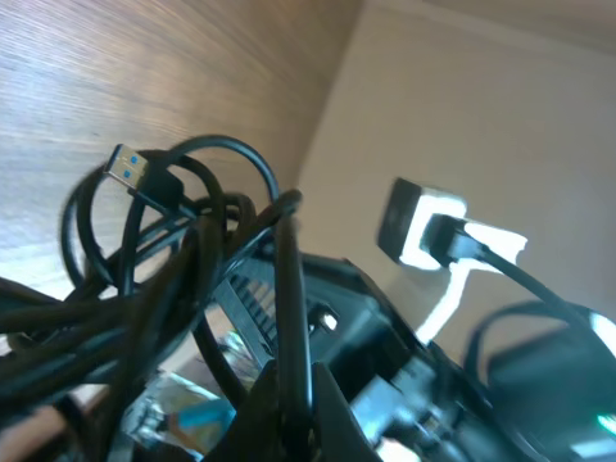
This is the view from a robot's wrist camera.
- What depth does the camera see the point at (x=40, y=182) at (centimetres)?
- The depth is 31.6 cm.
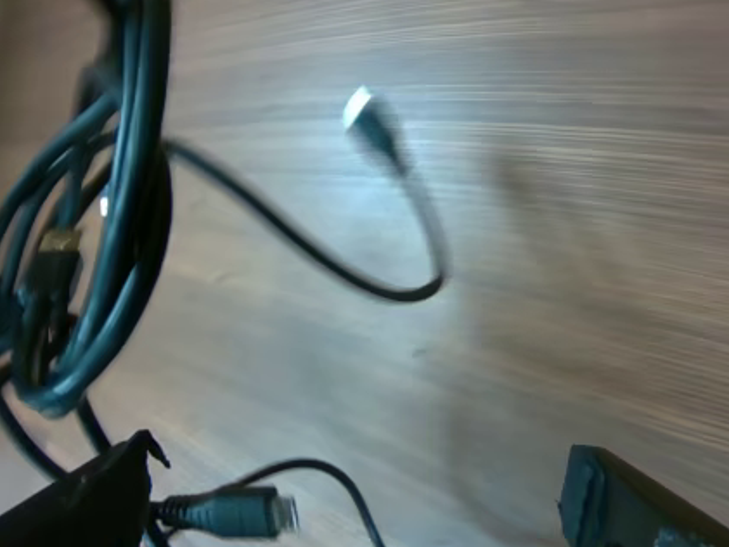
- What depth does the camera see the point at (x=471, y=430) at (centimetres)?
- The depth is 34.5 cm.
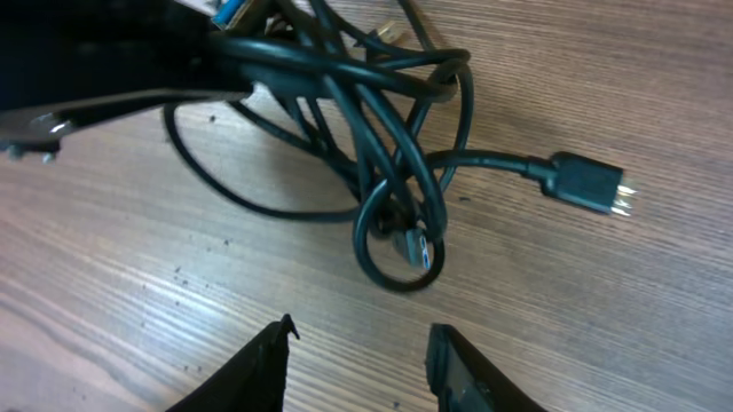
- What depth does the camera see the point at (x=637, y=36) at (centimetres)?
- The depth is 21.1 cm.
